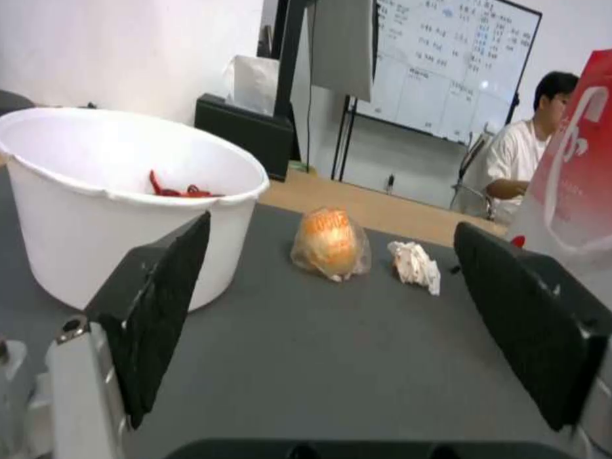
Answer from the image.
**Question:** Tell me how far into the scene the spot at (519, 114) sits, measured from the camera. (Unit: metres) Answer in a sentence.
**Answer:** In this image, the depth of the spot at (519, 114) is roughly 3.160 m.

**Question:** Let me know the depth of the bowl at (123, 193). (Unit: metres) Tell me briefly.
**Answer:** The bowl at (123, 193) sits 0.213 m from the camera.

**Question:** Which of the spot at (497, 207) and the spot at (467, 352) is at the greater distance from the camera? Answer in a sentence.
**Answer:** From the camera's viewpoint, the farther of the spot at (497, 207) and the spot at (467, 352) is the spot at (497, 207).

